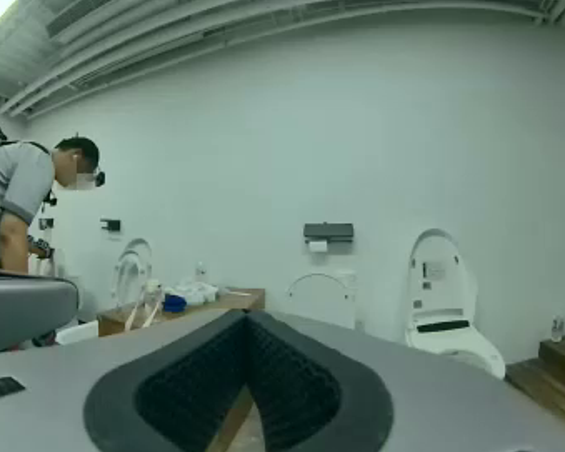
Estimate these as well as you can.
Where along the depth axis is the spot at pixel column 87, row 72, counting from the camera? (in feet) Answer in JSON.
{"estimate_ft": 5.6}
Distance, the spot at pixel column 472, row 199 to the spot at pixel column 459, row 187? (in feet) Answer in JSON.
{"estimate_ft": 0.4}
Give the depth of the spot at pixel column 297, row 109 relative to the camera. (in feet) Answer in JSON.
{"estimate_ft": 5.2}
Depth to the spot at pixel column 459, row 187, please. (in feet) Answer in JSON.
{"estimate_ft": 4.6}
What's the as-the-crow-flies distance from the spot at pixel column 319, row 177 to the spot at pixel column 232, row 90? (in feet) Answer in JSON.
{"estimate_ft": 3.1}
